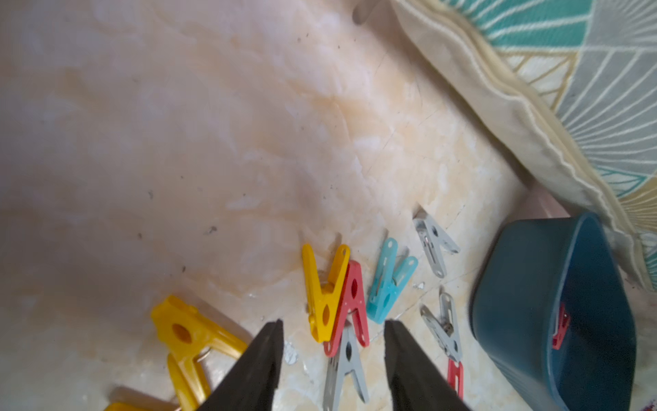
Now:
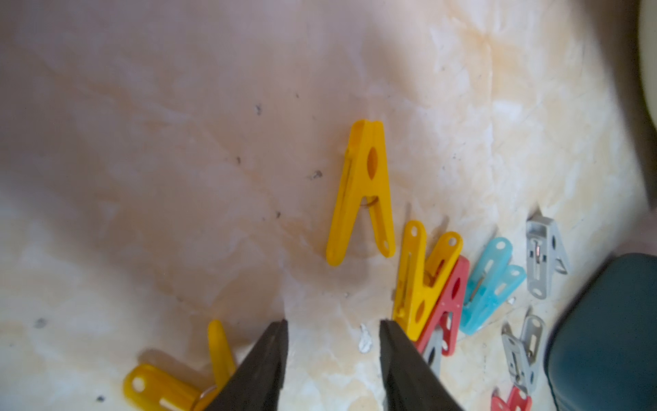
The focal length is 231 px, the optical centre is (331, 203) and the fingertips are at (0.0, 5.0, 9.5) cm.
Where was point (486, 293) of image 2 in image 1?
[385, 285]
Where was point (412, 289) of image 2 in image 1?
[314, 299]
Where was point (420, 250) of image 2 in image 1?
[311, 267]
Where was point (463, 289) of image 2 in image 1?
[361, 287]
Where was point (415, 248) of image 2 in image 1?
[307, 266]
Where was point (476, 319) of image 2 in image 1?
[383, 309]
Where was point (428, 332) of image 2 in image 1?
[339, 330]
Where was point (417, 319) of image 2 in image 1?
[325, 322]
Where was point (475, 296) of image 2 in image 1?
[378, 290]
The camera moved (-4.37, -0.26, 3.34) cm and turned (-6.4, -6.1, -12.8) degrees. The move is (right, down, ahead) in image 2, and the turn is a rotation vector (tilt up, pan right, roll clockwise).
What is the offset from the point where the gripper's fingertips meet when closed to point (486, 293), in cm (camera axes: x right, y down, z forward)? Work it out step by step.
Match in image 1: (385, 285)
Lens distortion: small
With the camera's turn undone = (385, 285) rotated by (6.4, 6.1, 12.8) degrees = (392, 271)
Disparity in x = 392 - 486 = -94 px
Pixels from centre = 392 - 331 = 61 px
Depth = (focal length * move right - pixels from centre * move ahead) / disparity = (231 * (-4.37) - 61 * 3.34) / (-94) = (-1009.47 - 203.74) / (-94) = -1213.21 / (-94) = 12.9 cm
Right of the camera ~ 8.7 cm
Down from the camera ~ 4.7 cm
Offset = (right, down, depth) - fingertips = (8.7, 4.7, 12.9) - (0.0, 5.0, 9.5) = (8.7, -0.3, 3.4) cm
If I closed now, would that point be between the fingertips? no
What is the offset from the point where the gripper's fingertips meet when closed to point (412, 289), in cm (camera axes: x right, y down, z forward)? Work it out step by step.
Match in image 1: (314, 299)
Lens distortion: small
With the camera's turn undone = (314, 299) rotated by (6.4, 6.1, 12.8) degrees = (321, 267)
Disparity in x = 321 - 412 = -91 px
Pixels from centre = 321 - 331 = -10 px
Depth = (focal length * move right - pixels from centre * move ahead) / disparity = (231 * (-4.37) - (-10) * 3.34) / (-91) = (-1009.47 - (-33.4)) / (-91) = -976.07 / (-91) = 10.7 cm
Right of the camera ~ 3.8 cm
Down from the camera ~ 3.7 cm
Offset = (right, down, depth) - fingertips = (3.8, 3.7, 10.7) - (0.0, 5.0, 9.5) = (3.8, -1.3, 1.2) cm
If I closed now, would that point be between the fingertips? no
